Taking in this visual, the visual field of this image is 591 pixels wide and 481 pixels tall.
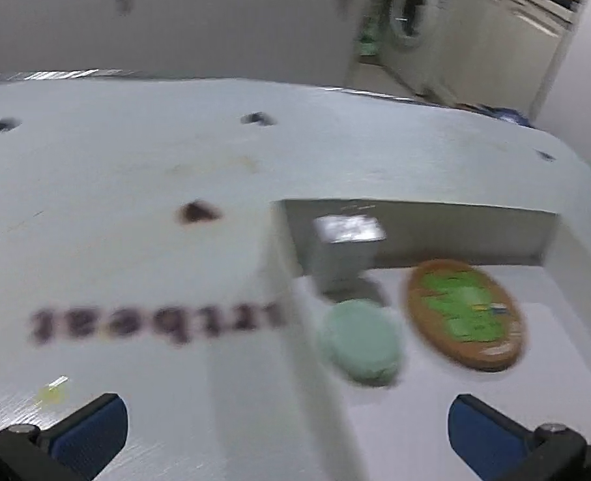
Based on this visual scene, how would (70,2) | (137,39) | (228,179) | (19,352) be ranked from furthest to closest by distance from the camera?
(137,39) > (70,2) > (228,179) > (19,352)

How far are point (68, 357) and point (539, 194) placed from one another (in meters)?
0.514

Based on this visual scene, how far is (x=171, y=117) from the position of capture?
1.493 ft

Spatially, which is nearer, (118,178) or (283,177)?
(118,178)

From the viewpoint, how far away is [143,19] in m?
0.992

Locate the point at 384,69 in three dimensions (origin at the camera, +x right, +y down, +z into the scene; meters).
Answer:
(0.581, -1.124, 3.023)

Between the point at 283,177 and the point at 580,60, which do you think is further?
the point at 580,60

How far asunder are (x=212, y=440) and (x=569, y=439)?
182 mm

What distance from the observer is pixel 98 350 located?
0.248 meters

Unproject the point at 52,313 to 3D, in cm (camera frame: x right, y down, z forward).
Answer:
(-14.2, 4.0, 25.7)

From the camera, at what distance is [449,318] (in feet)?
1.025

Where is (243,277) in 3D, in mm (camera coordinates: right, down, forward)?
(-34, 24, 315)

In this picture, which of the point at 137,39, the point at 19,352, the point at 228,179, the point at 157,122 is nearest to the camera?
the point at 19,352

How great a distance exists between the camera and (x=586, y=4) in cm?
153.2

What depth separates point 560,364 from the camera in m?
0.317

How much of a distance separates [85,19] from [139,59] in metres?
0.167

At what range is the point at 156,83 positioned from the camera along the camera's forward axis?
0.506m

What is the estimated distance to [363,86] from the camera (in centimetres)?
266.7

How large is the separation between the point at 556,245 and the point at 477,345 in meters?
0.161

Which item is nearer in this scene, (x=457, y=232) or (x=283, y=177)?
(x=457, y=232)

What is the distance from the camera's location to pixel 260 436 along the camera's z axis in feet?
0.763

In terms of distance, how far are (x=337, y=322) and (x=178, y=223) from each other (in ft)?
0.449

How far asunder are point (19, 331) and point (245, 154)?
254mm
